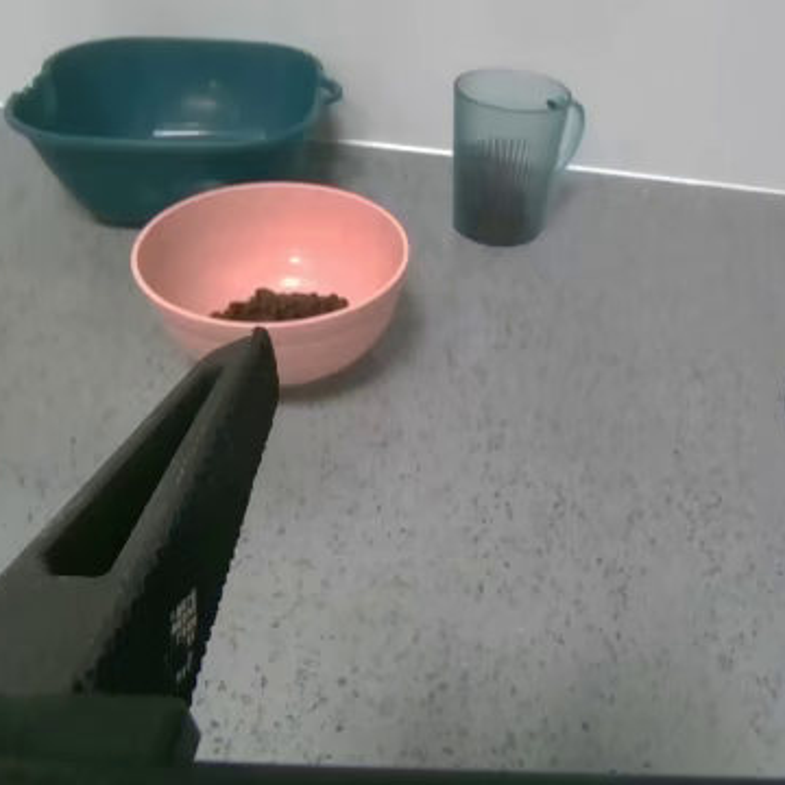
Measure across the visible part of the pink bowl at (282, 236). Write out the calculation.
Real size ≈ 14.9 cm
Edges: (140, 233), (392, 311)
Apparent size = √((392 - 140)² + (311 - 233)²) = 264 px
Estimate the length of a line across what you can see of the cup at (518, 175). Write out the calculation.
Real size ≈ 13.0 cm
Edges: (518, 70), (518, 243)
Apparent size = 243 - 70 = 173 px
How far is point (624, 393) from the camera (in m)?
0.431
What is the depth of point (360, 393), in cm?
41.1
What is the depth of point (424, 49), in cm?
60.2
